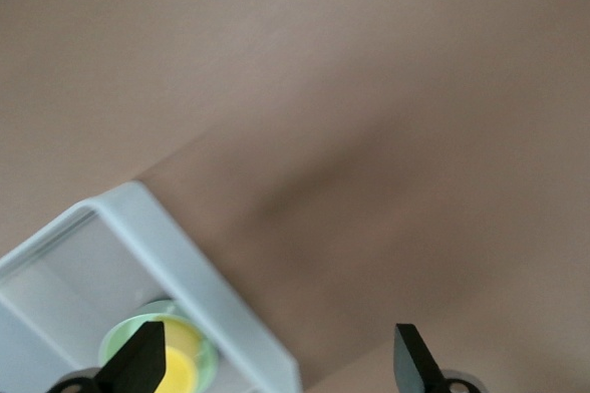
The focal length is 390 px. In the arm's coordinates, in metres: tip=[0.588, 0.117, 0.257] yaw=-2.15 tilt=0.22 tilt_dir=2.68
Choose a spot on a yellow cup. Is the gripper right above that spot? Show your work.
Yellow cup: pixel (178, 380)
Going straight down, the gripper lands at: (289, 166)
Error right in the image ≈ -0.118 m
Error up in the image ≈ -0.198 m
Image right, in the arm's axes = (cos(yaw), sin(yaw)) = (cos(-2.15), sin(-2.15)) = (-0.547, -0.837)
Image up, in the arm's axes = (-sin(yaw), cos(yaw)) = (0.837, -0.547)
Move = error right × image right + error up × image up = -0.118 × (-0.547, -0.837) + (-0.198) × (0.837, -0.547) = (-0.101, 0.207) m
Target = tip + move = (0.588, 0.117) + (-0.101, 0.207) = (0.487, 0.324) m
Distance to move = √((-0.101)² + 0.207²) = 0.230 m
Lined up (within 0.02 m)? 0.230 ≥ 0.02, so no
